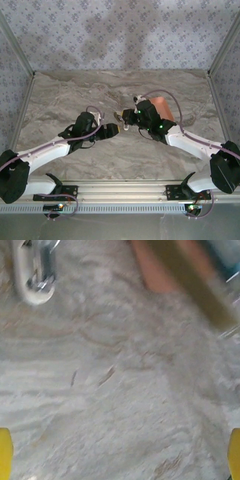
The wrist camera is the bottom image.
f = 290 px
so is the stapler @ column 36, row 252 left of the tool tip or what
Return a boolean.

True

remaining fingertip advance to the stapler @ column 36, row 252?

~0.135 meters.

